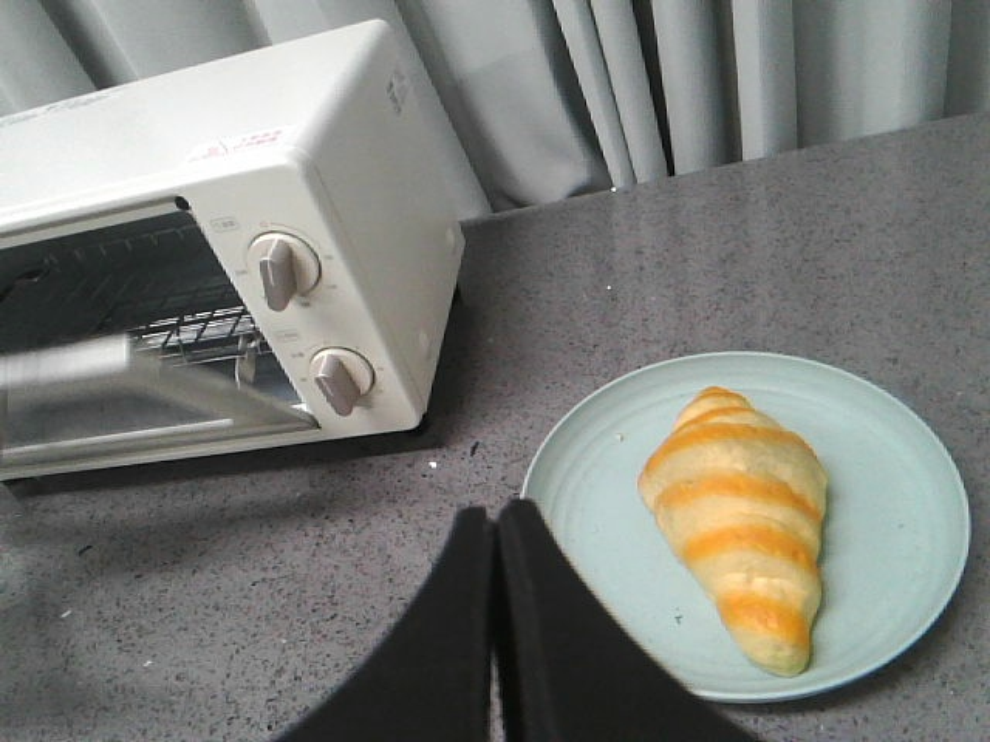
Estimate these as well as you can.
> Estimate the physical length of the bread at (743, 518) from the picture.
The longest side of the bread at (743, 518) is approximately 117 millimetres.
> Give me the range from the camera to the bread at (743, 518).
The picture puts the bread at (743, 518) at a depth of 330 millimetres.
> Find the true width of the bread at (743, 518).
Measured across, the bread at (743, 518) comes to 80 millimetres.
